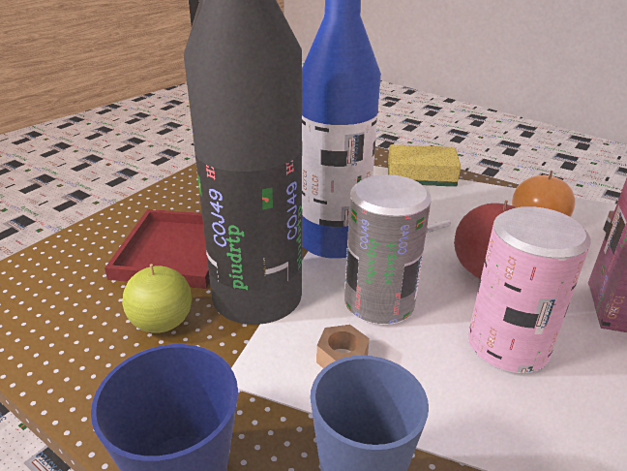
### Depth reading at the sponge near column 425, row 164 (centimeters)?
70.2 cm

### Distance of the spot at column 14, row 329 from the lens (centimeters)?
47.9 cm

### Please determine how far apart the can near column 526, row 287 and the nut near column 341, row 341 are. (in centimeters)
15.4 cm

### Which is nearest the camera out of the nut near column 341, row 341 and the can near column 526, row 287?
the can

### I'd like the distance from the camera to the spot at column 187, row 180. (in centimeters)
72.7 cm

